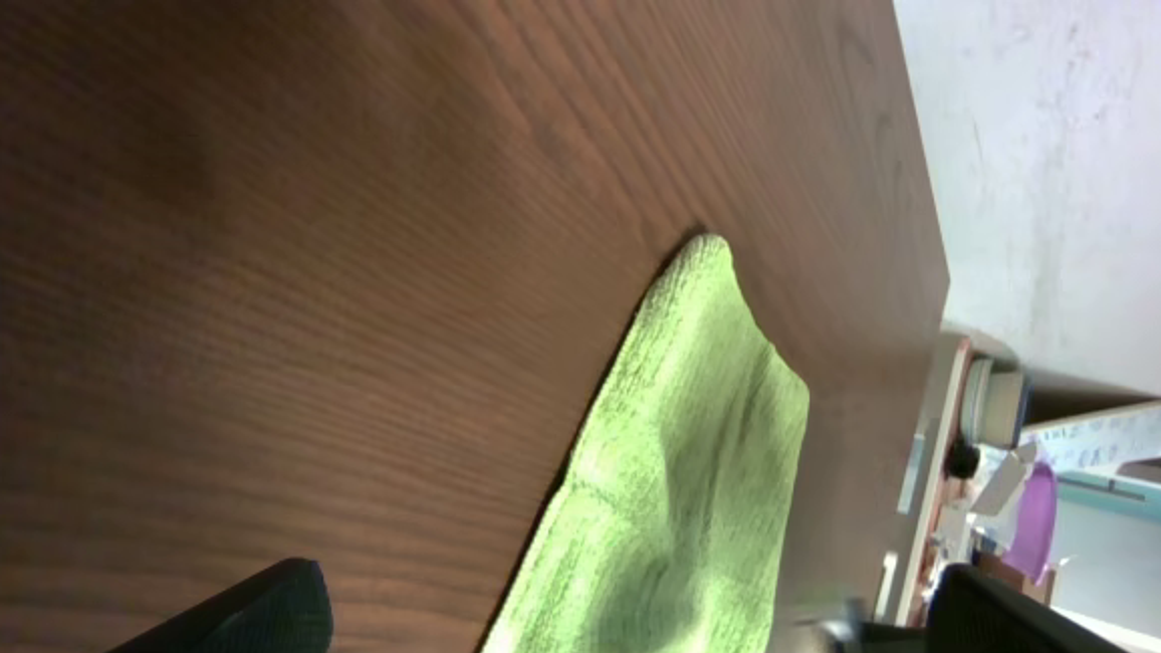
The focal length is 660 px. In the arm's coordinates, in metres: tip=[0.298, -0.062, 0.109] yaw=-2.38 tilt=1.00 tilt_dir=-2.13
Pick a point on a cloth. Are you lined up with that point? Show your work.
Cloth: at (637, 613)
Spot straight below the gripper: (211, 429)
Gap right in the picture ≈ 0.192 m
Gap up in the picture ≈ -0.161 m
Picture right, in the arm's axes = (cos(yaw), sin(yaw)) = (cos(-2.38), sin(-2.38)) = (-0.724, -0.690)
Picture up, in the arm's axes = (-sin(yaw), cos(yaw)) = (0.690, -0.724)
Move = gap right × picture right + gap up × picture up = 0.192 × (-0.724, -0.690) + (-0.161) × (0.690, -0.724) = (-0.250, -0.016) m
New position = tip + move = (0.298, -0.062) + (-0.250, -0.016) = (0.048, -0.078) m
Distance to move = √((-0.250)² + (-0.016)²) = 0.251 m
Lined up (within 0.02 m)? 0.251 ≥ 0.02, so no
